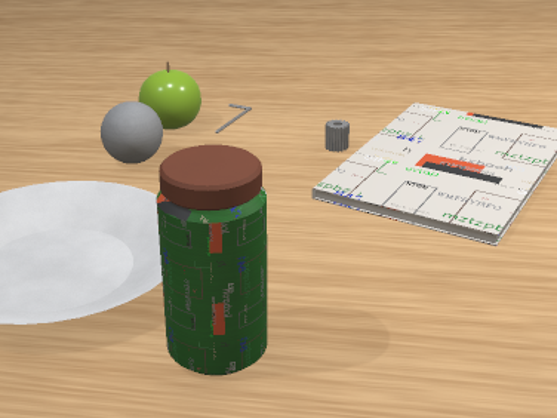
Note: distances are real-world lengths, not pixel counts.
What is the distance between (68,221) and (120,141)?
0.348ft

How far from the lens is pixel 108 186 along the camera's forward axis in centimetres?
66.6

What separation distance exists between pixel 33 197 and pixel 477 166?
0.375 m

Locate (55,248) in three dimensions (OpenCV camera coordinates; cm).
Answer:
(-16.8, 3.0, 61.8)

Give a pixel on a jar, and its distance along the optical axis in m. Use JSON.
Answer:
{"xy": [214, 258], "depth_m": 0.453}

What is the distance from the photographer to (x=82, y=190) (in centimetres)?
66.5

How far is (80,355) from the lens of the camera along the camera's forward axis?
51.3 centimetres

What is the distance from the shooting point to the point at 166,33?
112.7cm

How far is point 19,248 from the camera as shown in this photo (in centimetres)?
61.8

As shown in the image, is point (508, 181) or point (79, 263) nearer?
point (79, 263)

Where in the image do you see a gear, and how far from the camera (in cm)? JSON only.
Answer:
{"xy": [337, 135], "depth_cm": 77.5}

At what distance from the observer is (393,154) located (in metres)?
0.753

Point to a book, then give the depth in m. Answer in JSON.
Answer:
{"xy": [446, 171], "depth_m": 0.723}

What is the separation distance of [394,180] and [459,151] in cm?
8.6

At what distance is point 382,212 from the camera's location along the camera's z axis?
67.2cm

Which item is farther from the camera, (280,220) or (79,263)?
(280,220)

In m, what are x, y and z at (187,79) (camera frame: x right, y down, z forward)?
(-0.089, -0.126, 0.807)

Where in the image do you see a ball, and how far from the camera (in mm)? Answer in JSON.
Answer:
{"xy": [131, 132], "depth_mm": 723}

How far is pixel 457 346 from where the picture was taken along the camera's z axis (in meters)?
0.527

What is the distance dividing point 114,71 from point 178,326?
572 mm
